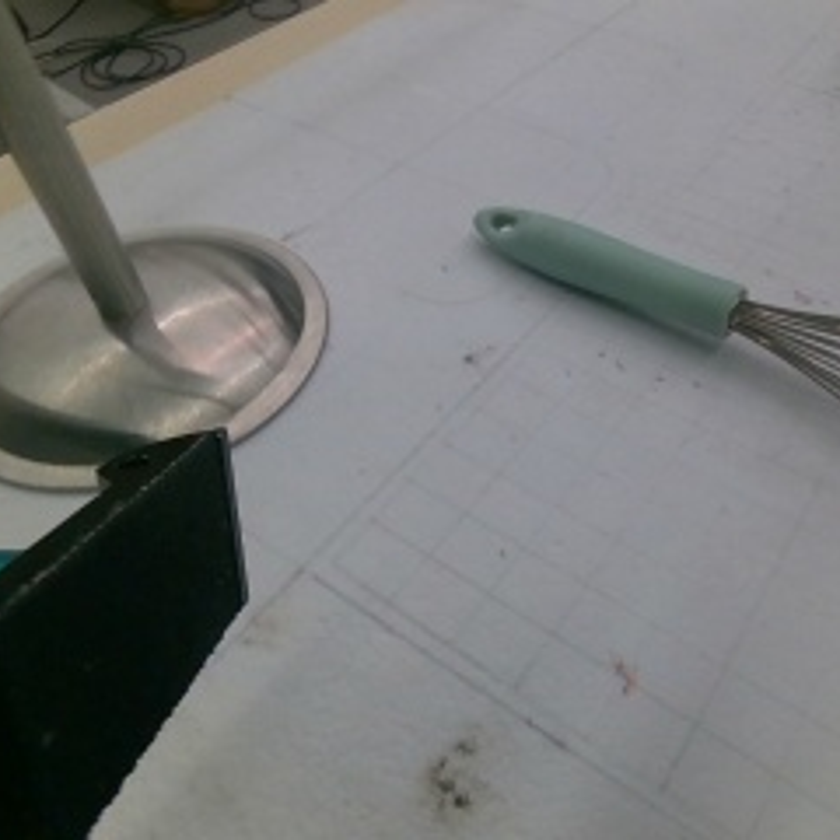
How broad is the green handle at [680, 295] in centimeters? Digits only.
2.3
